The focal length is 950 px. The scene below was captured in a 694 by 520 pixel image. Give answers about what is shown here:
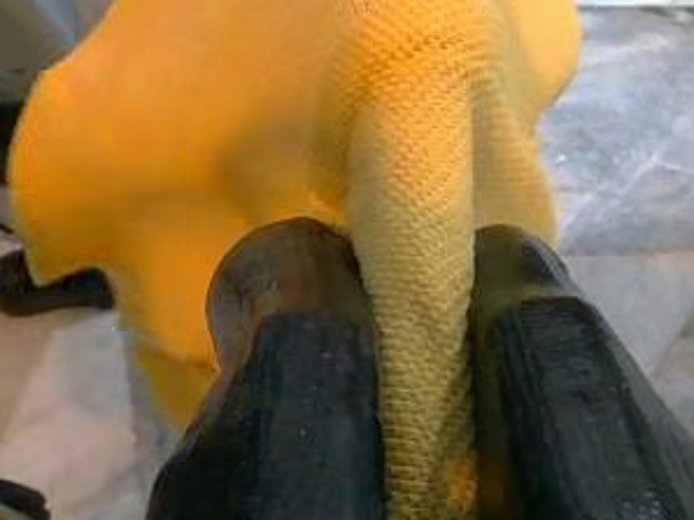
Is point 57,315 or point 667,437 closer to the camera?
point 667,437

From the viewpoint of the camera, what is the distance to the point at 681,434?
6.2 centimetres

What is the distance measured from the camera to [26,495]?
1.725 ft

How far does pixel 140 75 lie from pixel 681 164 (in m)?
0.949

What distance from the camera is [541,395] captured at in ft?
0.201

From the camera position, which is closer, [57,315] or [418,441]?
[418,441]

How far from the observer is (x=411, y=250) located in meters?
0.073

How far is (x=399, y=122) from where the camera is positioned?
77mm

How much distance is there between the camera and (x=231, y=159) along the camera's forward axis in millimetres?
117

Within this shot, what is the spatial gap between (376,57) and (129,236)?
7.2cm

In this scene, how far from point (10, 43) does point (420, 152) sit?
1.418ft

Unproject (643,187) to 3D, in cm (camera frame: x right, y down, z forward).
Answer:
(30.7, -7.5, 98.3)

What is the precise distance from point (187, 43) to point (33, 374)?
2.634 feet

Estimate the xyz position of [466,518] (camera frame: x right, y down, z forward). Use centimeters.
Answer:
(0.8, 1.8, 6.6)

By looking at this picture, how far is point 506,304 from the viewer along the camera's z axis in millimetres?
70

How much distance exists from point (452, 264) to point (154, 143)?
68 mm

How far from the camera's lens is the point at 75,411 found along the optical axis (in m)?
0.857

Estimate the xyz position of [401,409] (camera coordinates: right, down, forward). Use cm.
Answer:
(0.4, 1.1, 6.9)

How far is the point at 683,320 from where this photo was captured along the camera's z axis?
93.3 cm
